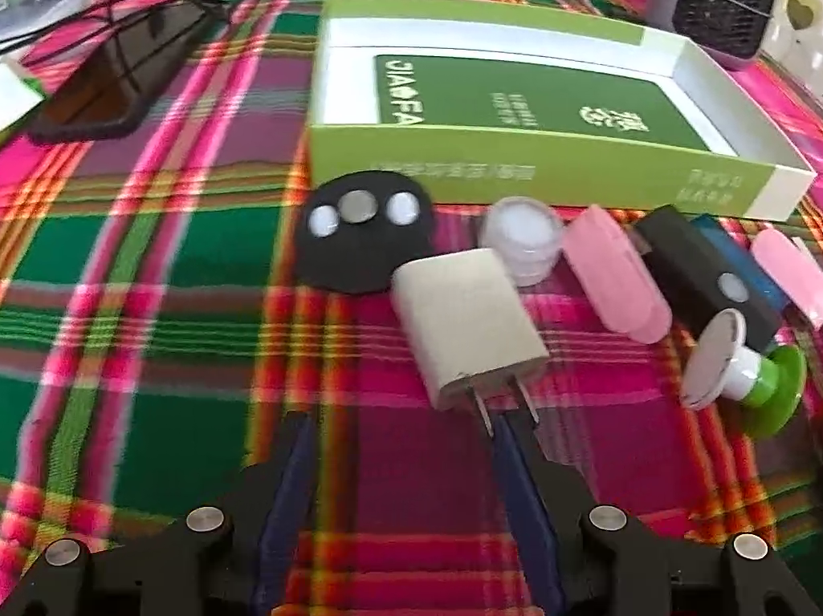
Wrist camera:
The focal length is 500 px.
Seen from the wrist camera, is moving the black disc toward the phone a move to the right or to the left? Left
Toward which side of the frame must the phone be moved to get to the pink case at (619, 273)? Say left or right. Right
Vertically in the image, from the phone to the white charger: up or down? Down
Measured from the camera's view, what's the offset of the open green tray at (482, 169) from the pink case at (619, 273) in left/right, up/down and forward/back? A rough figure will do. Left 4 centimetres; up 4 centimetres; forward 3 centimetres
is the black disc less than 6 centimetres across Yes
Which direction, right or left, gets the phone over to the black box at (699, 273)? Right
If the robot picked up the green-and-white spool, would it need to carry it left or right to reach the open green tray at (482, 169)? Left
